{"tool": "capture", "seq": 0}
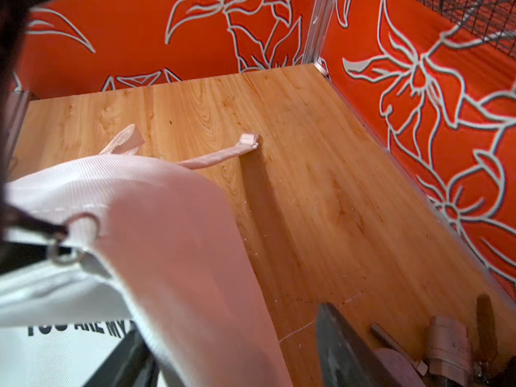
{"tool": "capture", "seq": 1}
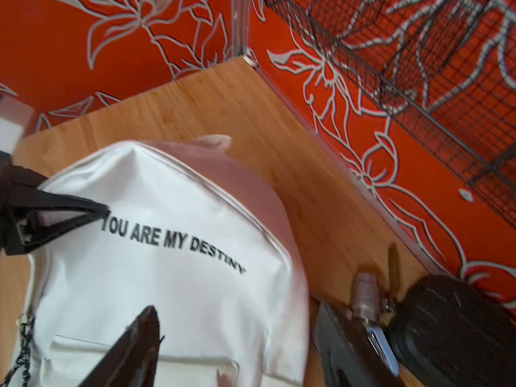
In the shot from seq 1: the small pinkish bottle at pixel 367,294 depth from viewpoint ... 15.5 inches
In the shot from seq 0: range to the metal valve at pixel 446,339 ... 11.6 inches
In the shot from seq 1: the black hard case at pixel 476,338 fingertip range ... 17.3 inches
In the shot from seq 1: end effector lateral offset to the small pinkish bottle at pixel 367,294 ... 7.9 inches right
